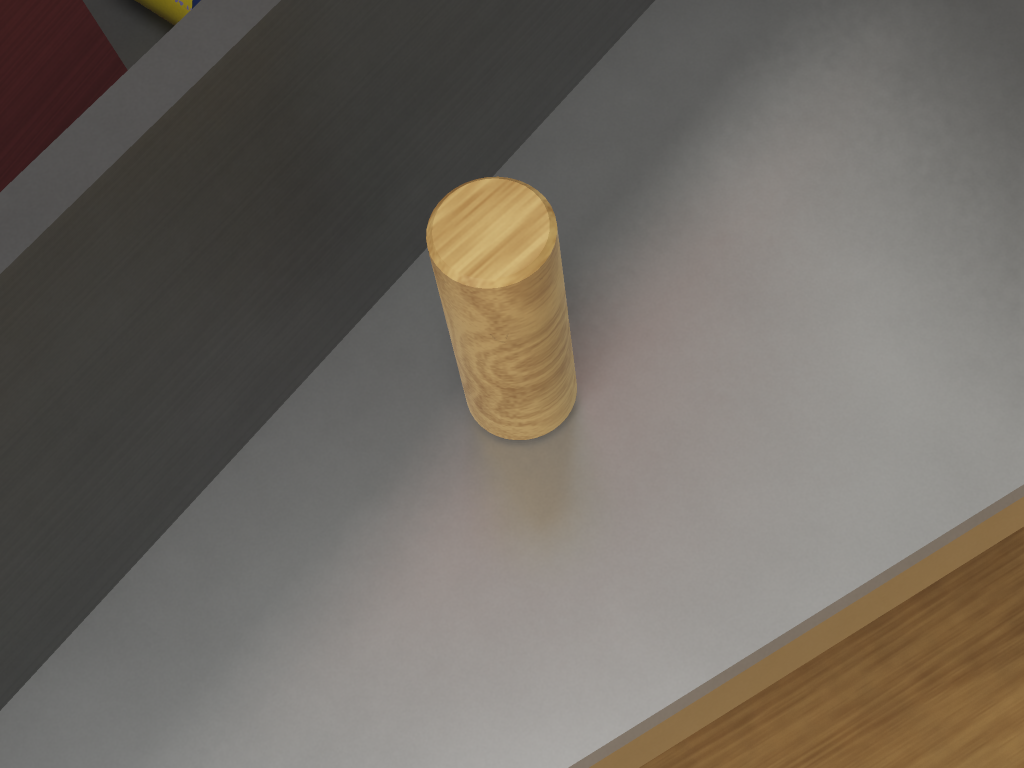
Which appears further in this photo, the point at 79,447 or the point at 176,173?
the point at 79,447

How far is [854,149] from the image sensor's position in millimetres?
455

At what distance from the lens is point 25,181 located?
0.326 metres

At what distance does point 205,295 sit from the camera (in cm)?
37.8

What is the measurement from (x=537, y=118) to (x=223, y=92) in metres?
0.139

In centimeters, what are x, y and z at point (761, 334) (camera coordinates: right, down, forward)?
(6.3, -1.2, 43.2)

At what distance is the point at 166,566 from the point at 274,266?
0.081 m

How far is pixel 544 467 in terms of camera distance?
42.1 centimetres

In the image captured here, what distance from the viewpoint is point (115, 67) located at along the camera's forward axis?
386 mm

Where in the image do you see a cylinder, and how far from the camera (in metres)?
[505, 304], 0.364 metres

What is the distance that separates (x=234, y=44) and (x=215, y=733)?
160mm

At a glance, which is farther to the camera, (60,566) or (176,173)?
(60,566)

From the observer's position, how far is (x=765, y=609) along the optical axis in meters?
0.399

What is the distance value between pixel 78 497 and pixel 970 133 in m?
0.247

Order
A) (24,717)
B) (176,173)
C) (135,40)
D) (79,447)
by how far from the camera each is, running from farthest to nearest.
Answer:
(135,40), (24,717), (79,447), (176,173)

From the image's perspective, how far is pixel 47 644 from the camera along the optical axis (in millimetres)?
406

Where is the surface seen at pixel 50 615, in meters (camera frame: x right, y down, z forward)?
(-0.108, 0.054, 0.400)

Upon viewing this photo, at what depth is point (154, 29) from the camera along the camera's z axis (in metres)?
0.492
